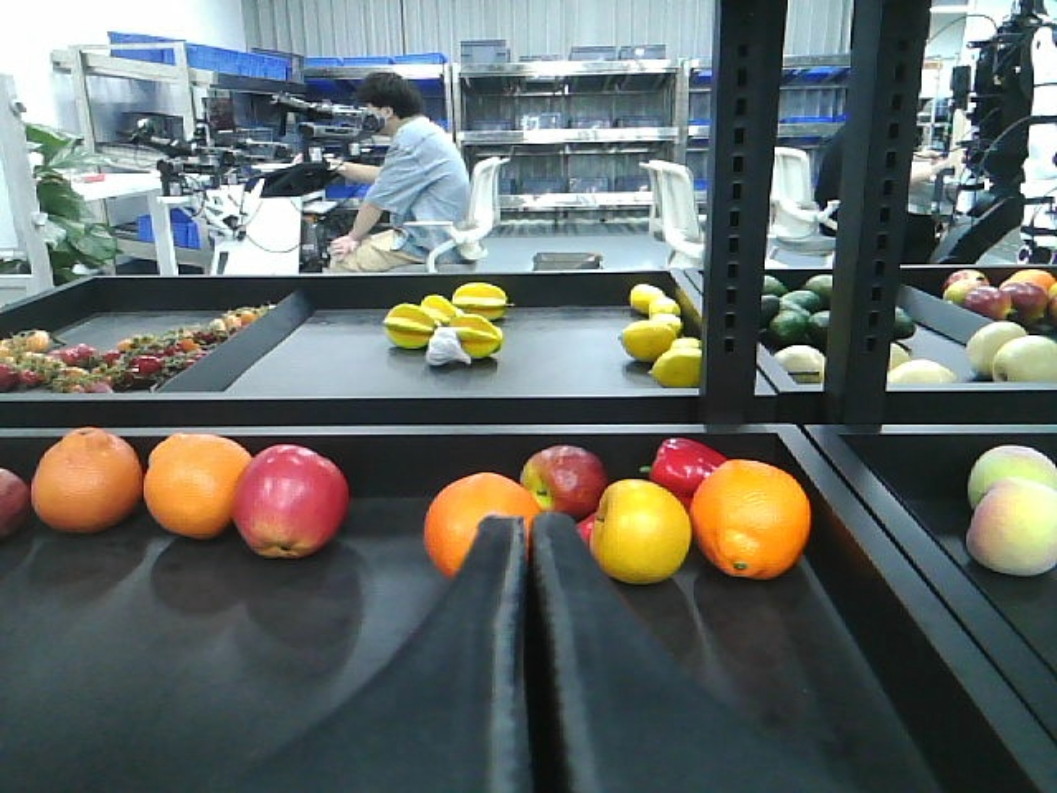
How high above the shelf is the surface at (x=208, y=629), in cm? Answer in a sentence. It's 0.0 cm up.
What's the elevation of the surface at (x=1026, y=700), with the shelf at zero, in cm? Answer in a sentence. It's 6.8 cm up.
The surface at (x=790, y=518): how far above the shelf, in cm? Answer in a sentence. Its height is 5.9 cm.
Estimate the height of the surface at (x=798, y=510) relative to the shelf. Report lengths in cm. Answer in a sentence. Its height is 6.2 cm.
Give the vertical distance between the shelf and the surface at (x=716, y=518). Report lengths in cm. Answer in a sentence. Its height is 5.6 cm.
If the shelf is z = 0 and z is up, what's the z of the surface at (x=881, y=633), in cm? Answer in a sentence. It's 3.2 cm up.
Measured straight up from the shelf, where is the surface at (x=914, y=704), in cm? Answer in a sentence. Its height is 2.4 cm.
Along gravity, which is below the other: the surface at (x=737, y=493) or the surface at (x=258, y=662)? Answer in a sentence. The surface at (x=258, y=662) is lower.
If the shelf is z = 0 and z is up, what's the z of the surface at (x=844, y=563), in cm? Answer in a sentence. It's 4.0 cm up.
